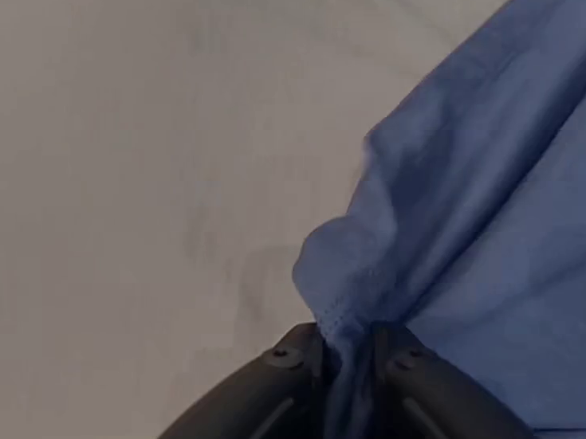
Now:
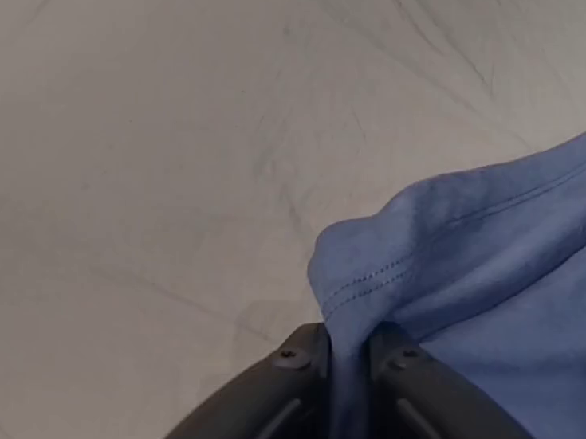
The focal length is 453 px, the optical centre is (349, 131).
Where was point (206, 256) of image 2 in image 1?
[158, 389]
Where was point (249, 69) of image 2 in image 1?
[159, 106]
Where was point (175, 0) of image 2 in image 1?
[63, 32]
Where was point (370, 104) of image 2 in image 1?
[321, 122]
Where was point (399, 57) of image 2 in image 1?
[346, 45]
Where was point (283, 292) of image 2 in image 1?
hidden
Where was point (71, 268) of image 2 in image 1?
[15, 422]
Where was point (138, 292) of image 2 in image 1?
out of view
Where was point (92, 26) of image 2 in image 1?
out of view
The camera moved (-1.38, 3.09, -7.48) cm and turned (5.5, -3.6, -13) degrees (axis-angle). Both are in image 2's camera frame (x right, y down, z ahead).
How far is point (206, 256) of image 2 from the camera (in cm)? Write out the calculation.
Same point in image 1: (158, 389)
Lens distortion: too large to triangulate
Depth by eye ~ 21.6 cm
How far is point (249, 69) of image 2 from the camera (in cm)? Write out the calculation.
Same point in image 1: (159, 106)
Lens distortion: too large to triangulate
Depth by eye ~ 30.4 cm
